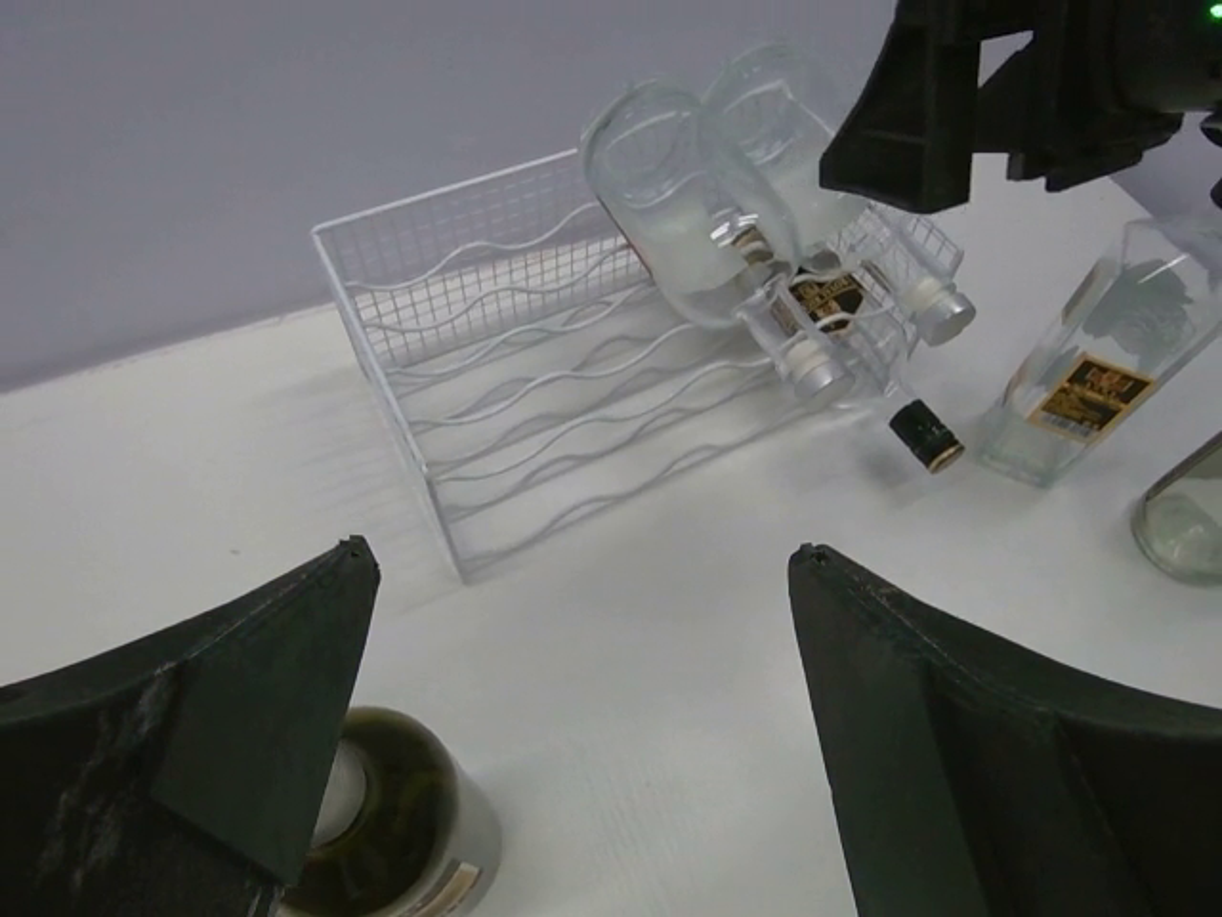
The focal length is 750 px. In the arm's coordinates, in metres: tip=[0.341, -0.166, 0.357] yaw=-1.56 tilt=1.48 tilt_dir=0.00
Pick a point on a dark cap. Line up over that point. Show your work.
Dark cap: pixel (927, 438)
Where the gripper would land: (578, 831)
Error right in the picture ≈ 0.235 m
Error up in the picture ≈ 0.236 m
Picture right, in the arm's axes = (cos(yaw), sin(yaw)) = (cos(-1.56), sin(-1.56)) = (0.011, -1.000)
Picture up, in the arm's axes = (-sin(yaw), cos(yaw)) = (1.000, 0.011)
Move = error right × picture right + error up × picture up = 0.235 × (0.011, -1.000) + 0.236 × (1.000, 0.011) = (0.239, -0.232) m
New position = tip + move = (0.341, -0.166) + (0.239, -0.232) = (0.580, -0.398) m
Length of the move = √(0.239² + (-0.232)²) = 0.333 m
Lined up before the move (within 0.02 m)? 0.333 ≥ 0.02, so no
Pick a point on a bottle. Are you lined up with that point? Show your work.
Bottle: pixel (1142, 314)
Where the gripper would land: (578, 831)
Error right in the picture ≈ 0.316 m
Error up in the picture ≈ 0.240 m
Picture right, in the arm's axes = (cos(yaw), sin(yaw)) = (cos(-1.56), sin(-1.56)) = (0.011, -1.000)
Picture up, in the arm's axes = (-sin(yaw), cos(yaw)) = (1.000, 0.011)
Move = error right × picture right + error up × picture up = 0.316 × (0.011, -1.000) + 0.240 × (1.000, 0.011) = (0.243, -0.313) m
New position = tip + move = (0.341, -0.166) + (0.243, -0.313) = (0.584, -0.479) m
Length of the move = √(0.243² + (-0.313)²) = 0.396 m
Lined up (within 0.02 m)? 0.396 ≥ 0.02, so no
